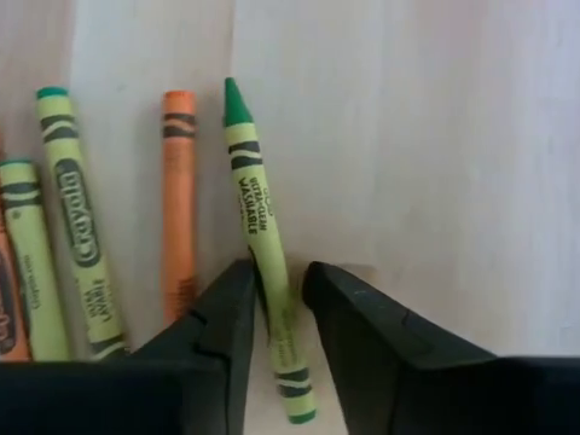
which is deeper point (207, 296) or point (6, 81)
point (6, 81)
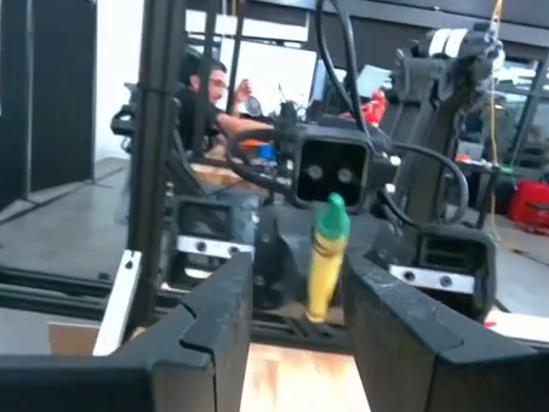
which is deeper point (209, 309) or point (17, 299)
point (17, 299)
